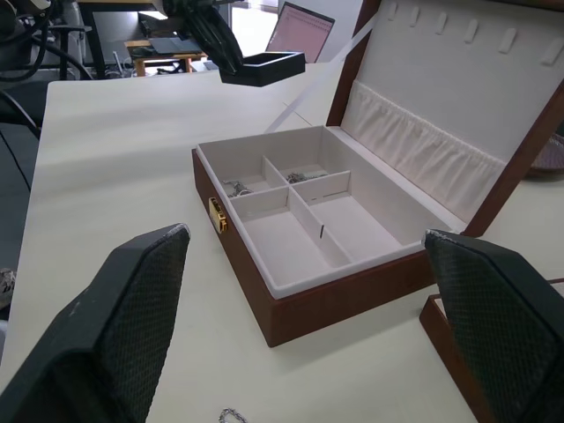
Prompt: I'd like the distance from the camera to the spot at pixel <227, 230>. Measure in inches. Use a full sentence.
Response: Looking through the camera, the spot at pixel <227, 230> is about 12 inches away.

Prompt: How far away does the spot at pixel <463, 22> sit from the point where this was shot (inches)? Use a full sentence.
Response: Along the camera's viewing axis, the spot at pixel <463, 22> is 11 inches out.

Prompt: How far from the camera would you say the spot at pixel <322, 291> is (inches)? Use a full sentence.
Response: The camera's distance to the spot at pixel <322, 291> comes out to 9 inches.

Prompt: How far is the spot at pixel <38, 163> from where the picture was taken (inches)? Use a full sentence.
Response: From where the picture was taken, the spot at pixel <38, 163> is about 17 inches away.

